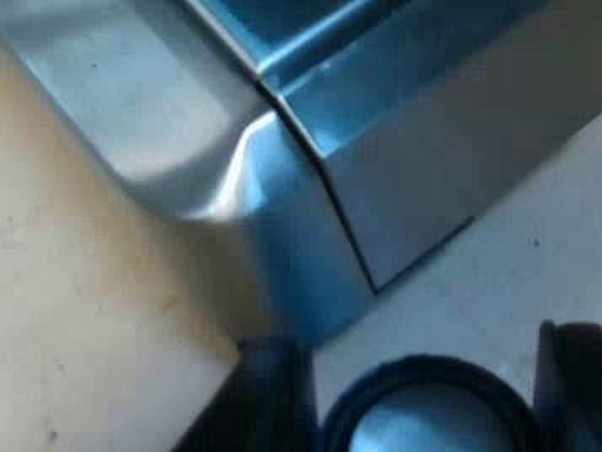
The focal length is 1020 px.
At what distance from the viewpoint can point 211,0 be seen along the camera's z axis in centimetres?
14.9

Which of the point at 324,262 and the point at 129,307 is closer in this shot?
the point at 324,262

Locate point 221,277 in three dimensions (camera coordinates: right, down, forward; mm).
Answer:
(-12, 8, 153)

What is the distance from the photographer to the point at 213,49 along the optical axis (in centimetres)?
14.6

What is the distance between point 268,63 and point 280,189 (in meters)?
0.02

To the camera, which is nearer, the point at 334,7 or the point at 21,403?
the point at 334,7

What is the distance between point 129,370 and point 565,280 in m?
0.08

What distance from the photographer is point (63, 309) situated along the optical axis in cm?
19.3

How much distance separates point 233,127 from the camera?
14.1cm

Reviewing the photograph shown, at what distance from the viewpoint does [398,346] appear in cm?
18.4

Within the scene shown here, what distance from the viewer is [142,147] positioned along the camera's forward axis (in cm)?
14.5

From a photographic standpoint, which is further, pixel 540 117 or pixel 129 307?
pixel 129 307

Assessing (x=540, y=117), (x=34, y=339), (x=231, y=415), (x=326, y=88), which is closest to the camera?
(x=231, y=415)

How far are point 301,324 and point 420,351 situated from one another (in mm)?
29

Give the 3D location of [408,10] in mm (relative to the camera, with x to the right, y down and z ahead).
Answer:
(16, -31, 147)

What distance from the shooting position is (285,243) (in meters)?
0.15

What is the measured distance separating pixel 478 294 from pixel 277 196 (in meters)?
0.06

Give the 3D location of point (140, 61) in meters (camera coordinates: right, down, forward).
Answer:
(-0.023, -0.023, 0.148)

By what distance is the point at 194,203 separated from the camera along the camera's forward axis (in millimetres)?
142

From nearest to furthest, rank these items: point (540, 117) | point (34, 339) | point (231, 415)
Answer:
point (231, 415)
point (540, 117)
point (34, 339)

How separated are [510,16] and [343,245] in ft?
0.14

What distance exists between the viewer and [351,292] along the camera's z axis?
16.5 cm

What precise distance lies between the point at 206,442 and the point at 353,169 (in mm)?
61
